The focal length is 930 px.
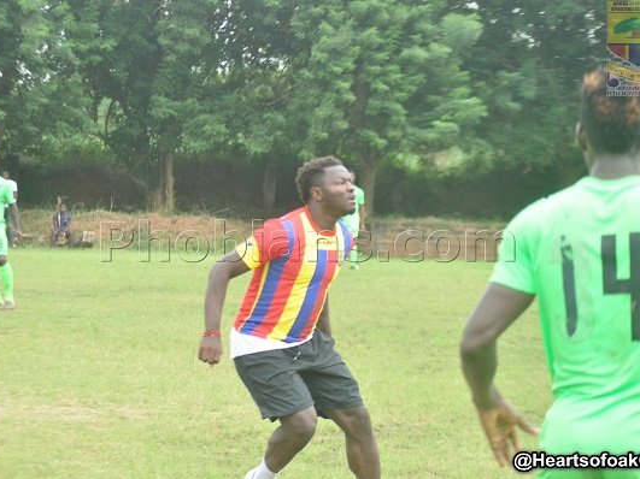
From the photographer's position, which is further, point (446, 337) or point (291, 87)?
point (291, 87)

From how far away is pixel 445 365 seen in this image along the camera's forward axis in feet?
33.4

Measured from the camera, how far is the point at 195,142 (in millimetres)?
31929

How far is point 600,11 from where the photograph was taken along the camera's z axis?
32.1 meters

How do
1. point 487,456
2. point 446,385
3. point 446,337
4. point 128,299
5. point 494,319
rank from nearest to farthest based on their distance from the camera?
point 494,319 → point 487,456 → point 446,385 → point 446,337 → point 128,299

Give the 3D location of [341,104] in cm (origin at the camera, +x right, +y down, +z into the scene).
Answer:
(72, -449, 3079)

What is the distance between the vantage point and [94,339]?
11.2m

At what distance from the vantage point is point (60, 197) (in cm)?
3260

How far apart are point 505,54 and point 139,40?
1307 centimetres

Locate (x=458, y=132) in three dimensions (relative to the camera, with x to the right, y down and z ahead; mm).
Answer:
(4503, -3466, 30252)

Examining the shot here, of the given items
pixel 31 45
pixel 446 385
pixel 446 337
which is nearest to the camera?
pixel 446 385

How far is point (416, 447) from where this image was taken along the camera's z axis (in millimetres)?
6905

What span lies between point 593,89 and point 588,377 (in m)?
0.85

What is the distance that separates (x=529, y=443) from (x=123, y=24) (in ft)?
96.6

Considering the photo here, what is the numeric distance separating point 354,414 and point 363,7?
86.2 ft

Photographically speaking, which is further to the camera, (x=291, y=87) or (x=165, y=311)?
(x=291, y=87)

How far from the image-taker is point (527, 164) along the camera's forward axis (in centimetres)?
3241

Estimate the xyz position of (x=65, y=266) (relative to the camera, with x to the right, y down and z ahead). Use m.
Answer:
(-5.74, 0.61, 20.88)

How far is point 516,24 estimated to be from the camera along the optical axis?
32.6 meters

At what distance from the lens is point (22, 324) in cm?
1216

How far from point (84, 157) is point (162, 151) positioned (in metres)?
3.55

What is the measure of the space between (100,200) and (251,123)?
22.3 feet

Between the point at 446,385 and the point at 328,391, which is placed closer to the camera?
the point at 328,391
